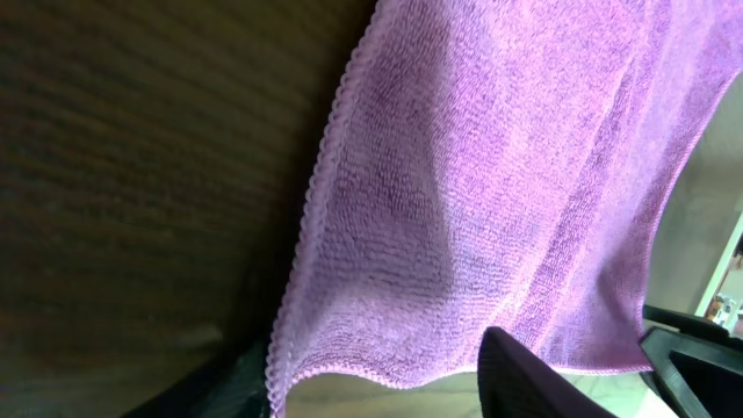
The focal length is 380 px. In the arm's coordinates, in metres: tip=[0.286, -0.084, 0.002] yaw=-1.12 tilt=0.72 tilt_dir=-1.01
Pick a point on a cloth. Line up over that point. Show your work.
Cloth: pixel (525, 106)
Where the gripper would land: (347, 323)
Offset right in the image ≈ 0.077 m
Offset up in the image ≈ 0.052 m
Image right, in the arm's axes = (cos(yaw), sin(yaw)) = (cos(-1.12), sin(-1.12)) = (0.436, -0.900)
Image up, in the arm's axes = (-sin(yaw), cos(yaw)) = (0.900, 0.436)
Move = offset right × image right + offset up × image up = 0.077 × (0.436, -0.900) + 0.052 × (0.900, 0.436) = (0.080, -0.047) m
Target = tip + move = (0.286, -0.084) + (0.080, -0.047) = (0.366, -0.131) m
Distance to move = √(0.080² + (-0.047)²) = 0.093 m
Lined up before the move (within 0.02 m)? 0.093 ≥ 0.02, so no
